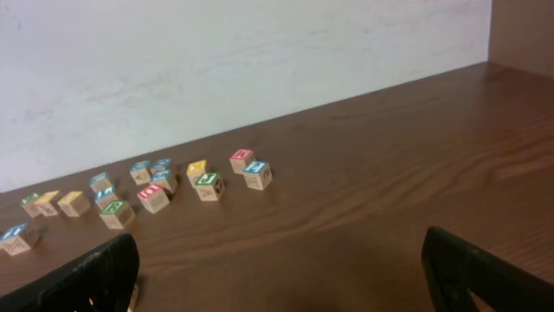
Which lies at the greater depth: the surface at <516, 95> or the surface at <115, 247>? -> The surface at <516, 95> is the farther one.
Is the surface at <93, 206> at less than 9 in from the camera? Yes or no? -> no
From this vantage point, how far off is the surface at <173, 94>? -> About 22.6 in.
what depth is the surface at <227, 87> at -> Depth: 23.0 in.
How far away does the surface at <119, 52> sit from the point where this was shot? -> It's roughly 20.6 in from the lens.
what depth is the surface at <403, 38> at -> Maybe 23.2 in.
